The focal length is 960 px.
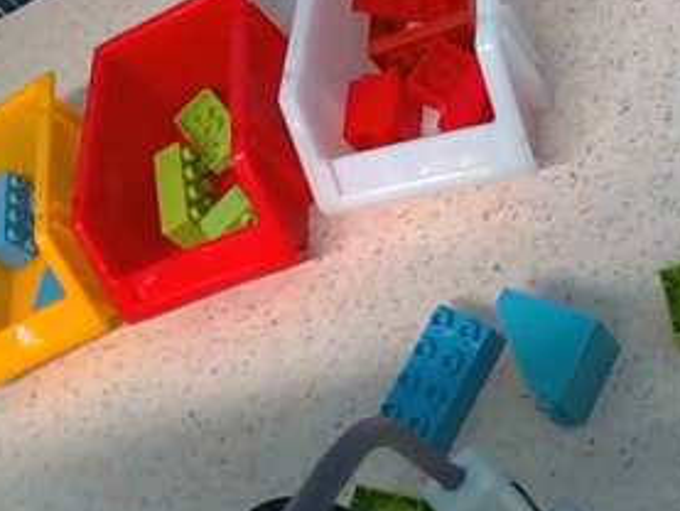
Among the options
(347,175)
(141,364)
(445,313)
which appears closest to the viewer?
(445,313)

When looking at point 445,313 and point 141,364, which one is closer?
point 445,313

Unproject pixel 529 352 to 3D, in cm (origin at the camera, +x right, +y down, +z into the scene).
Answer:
(8.0, 4.1, 41.0)

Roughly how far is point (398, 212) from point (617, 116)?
12.5cm

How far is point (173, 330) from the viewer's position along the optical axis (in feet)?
1.887

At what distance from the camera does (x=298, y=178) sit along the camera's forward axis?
53.5cm

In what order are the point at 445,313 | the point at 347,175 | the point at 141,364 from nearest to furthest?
the point at 445,313, the point at 347,175, the point at 141,364

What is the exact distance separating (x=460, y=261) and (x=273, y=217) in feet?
0.324

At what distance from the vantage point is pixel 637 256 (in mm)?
437

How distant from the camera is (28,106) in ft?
2.092

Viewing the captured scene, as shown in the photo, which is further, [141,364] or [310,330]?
[141,364]

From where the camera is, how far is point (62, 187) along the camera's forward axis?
0.584 metres

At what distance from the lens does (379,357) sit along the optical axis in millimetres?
488

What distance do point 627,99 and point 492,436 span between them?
7.08 inches

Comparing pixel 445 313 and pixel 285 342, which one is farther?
pixel 285 342

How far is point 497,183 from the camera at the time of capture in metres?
0.496

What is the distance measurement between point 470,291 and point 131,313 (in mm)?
197

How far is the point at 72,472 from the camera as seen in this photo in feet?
1.859

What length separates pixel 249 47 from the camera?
1.760ft

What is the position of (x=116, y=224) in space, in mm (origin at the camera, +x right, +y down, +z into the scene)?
(-130, -18, 560)

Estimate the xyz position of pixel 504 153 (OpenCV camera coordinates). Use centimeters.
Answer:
(7.8, -4.9, 45.4)

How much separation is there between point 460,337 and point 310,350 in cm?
10.2
